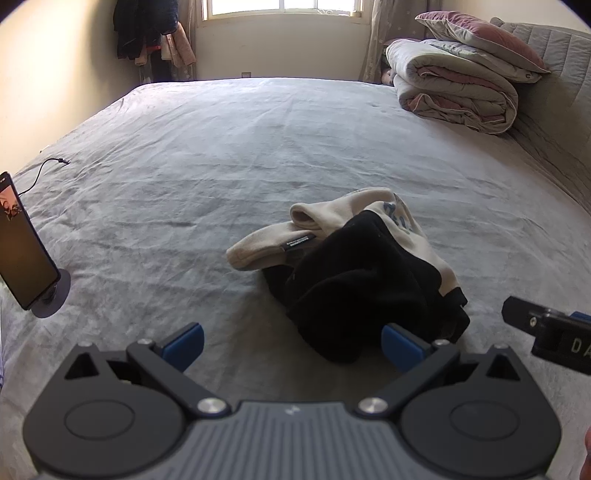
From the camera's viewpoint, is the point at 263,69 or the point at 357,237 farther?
the point at 263,69

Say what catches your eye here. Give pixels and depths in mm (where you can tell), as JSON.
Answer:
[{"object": "grey bed sheet", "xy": [222, 166], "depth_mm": 493}, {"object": "black cable", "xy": [40, 171]}, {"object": "round stand", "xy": [60, 294], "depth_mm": 278}]

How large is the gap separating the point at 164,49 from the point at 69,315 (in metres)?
2.410

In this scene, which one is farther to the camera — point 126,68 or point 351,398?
point 126,68

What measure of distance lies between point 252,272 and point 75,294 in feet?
0.804

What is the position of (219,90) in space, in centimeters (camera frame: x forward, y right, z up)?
(102.2, -31.8, 74.7)

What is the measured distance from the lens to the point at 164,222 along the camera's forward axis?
0.376m

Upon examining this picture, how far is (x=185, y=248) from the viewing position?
13.26 inches

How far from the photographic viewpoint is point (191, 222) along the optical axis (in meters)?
0.376

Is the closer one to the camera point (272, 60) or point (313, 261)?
point (313, 261)

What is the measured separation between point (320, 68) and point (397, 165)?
204.4 cm

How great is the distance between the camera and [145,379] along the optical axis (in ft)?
0.249

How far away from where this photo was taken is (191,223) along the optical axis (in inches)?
14.74

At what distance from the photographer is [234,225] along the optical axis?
0.371m

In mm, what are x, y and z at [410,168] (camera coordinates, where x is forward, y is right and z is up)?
(507, 243, 188)

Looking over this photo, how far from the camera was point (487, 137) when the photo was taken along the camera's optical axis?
0.731 m

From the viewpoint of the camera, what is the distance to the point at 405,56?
76.8 centimetres

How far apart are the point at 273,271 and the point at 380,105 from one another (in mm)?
883
